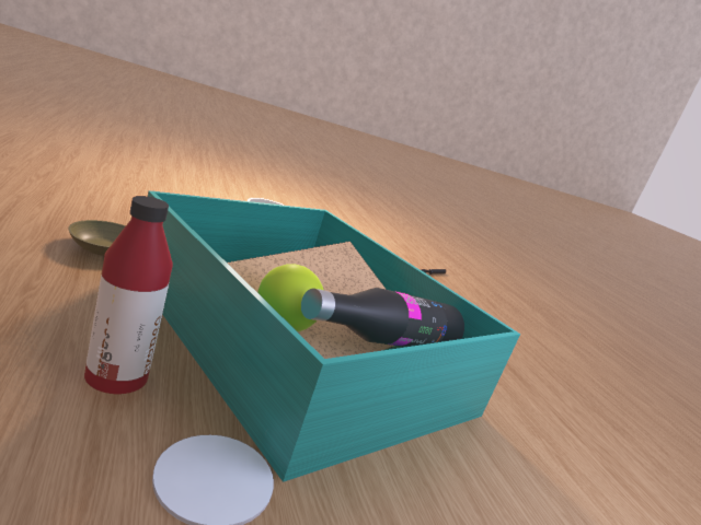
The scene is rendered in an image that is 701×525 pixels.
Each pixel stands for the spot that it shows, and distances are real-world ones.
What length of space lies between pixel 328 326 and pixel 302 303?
101 millimetres

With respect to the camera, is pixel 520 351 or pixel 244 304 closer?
pixel 244 304

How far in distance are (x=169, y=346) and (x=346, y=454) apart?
234 millimetres

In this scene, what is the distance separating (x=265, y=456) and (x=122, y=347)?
0.16 m

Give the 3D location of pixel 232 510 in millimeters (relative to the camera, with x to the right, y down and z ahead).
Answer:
(-90, 189, 392)

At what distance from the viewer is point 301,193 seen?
1482mm

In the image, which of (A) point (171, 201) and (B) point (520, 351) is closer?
(A) point (171, 201)

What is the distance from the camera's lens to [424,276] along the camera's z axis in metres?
0.70

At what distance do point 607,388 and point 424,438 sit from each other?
446 millimetres

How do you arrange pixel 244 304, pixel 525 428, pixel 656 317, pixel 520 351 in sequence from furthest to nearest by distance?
pixel 656 317 → pixel 520 351 → pixel 525 428 → pixel 244 304

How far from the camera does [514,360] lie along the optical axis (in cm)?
83.7

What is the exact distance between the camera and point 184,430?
46.0 cm

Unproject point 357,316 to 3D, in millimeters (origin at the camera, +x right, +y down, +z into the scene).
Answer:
(7, 55, 519)

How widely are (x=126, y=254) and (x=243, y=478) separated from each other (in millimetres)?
211

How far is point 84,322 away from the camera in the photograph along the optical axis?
22.28 inches

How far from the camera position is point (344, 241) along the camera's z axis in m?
0.83

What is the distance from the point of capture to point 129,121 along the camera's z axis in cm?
166.1

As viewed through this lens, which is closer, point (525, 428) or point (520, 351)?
point (525, 428)

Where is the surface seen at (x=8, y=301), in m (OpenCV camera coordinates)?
(-0.370, 0.042, 0.557)

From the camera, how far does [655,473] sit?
25.44 inches

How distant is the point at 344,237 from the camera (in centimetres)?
82.7

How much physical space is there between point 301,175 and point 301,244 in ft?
2.96

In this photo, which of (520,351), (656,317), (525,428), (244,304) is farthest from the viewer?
(656,317)
